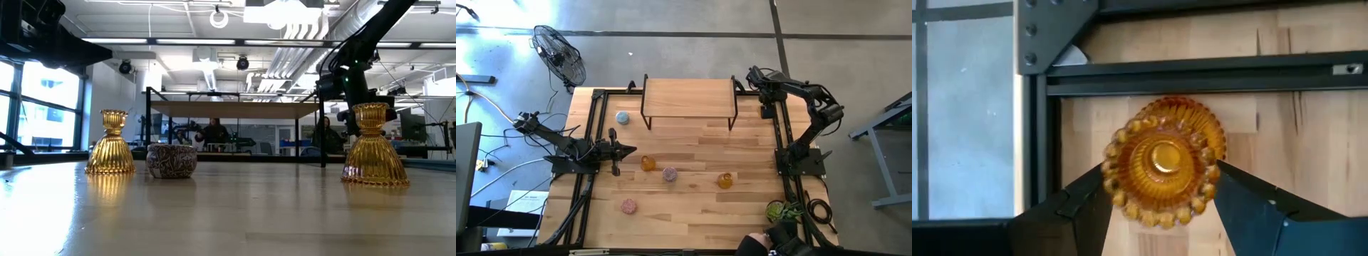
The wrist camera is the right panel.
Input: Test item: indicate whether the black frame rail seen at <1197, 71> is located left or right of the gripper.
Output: Right.
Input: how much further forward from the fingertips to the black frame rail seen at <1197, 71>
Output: 5.3 centimeters.
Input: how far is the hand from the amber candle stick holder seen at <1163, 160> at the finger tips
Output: 1.9 centimeters.
